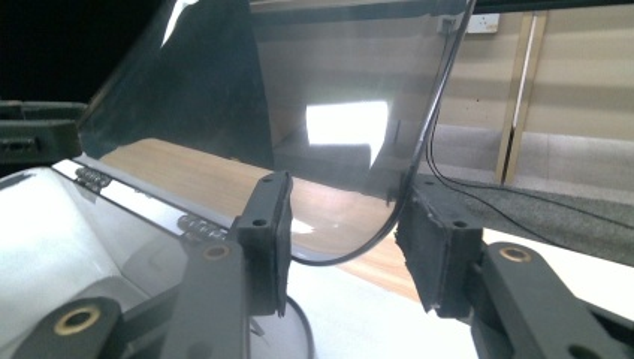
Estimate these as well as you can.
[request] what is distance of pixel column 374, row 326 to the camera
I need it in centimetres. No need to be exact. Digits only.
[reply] 18
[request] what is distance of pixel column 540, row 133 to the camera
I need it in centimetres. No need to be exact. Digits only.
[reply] 114
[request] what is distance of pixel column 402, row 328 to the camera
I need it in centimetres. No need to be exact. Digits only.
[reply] 18
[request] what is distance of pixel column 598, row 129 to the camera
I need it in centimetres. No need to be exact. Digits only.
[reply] 104
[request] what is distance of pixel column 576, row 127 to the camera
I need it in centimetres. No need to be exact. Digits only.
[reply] 107
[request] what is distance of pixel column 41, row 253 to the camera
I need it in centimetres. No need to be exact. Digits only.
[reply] 29
